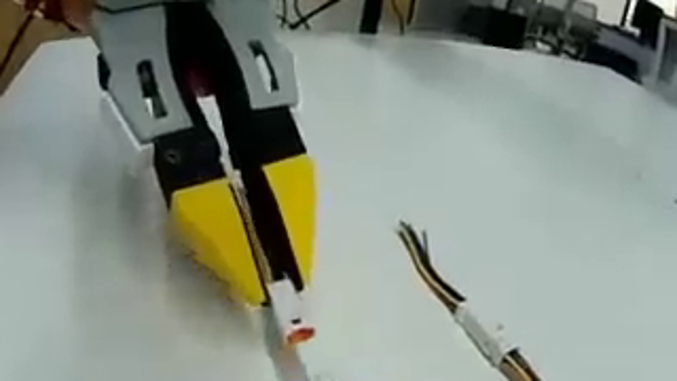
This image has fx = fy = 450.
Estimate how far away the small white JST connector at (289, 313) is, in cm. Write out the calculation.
True size ≈ 2.4 cm
Edges: (279, 282), (299, 343)
Size in pixels = √((299 - 279)² + (343 - 282)²) = 64 px
Depth = focal length × true size / size in pixels = 450 × 2.4 / 64 = 16.9 cm
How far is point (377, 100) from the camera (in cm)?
42.5
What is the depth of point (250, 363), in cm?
16.2
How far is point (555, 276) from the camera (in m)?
0.228
